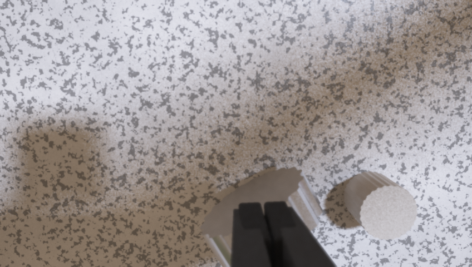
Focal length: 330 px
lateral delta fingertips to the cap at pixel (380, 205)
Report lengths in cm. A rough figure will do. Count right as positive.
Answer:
5
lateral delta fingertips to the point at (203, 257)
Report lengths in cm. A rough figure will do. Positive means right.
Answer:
-2
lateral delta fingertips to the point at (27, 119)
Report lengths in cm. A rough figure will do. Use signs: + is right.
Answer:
-10
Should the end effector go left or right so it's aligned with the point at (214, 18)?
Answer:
left
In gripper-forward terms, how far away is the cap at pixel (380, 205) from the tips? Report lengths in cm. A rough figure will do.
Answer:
3
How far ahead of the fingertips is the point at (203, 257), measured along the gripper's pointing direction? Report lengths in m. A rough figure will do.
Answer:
0.05
